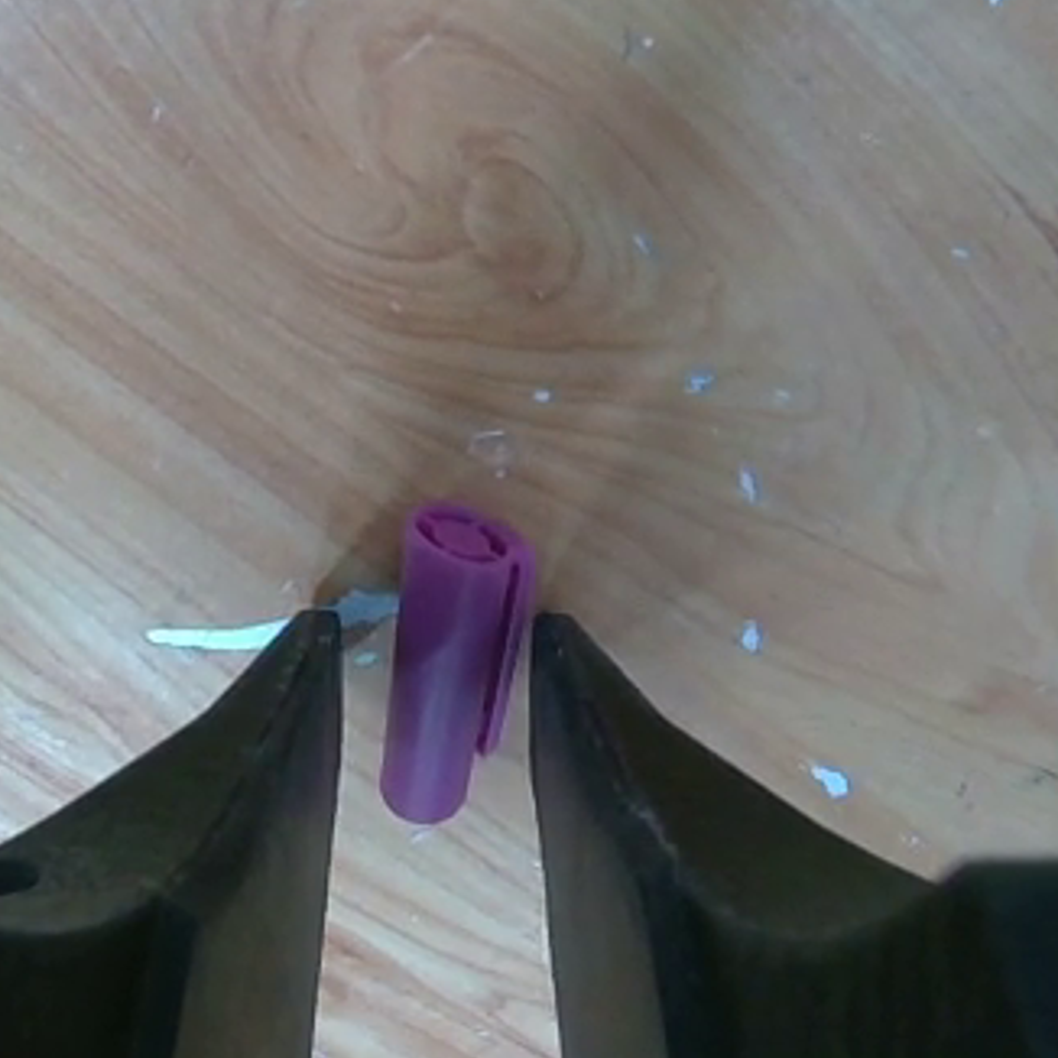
Relative to the camera, the purple cap sits at a depth of 14 cm.
